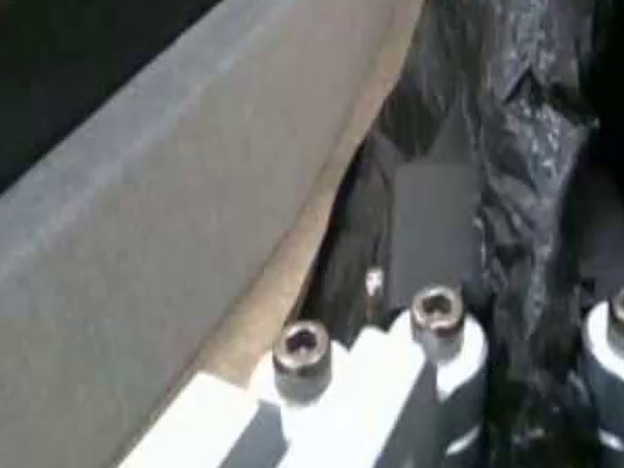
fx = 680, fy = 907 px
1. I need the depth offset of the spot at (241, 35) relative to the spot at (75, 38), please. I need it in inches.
4 inches
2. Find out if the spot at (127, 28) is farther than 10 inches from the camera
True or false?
true
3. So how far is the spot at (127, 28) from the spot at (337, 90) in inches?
11 inches
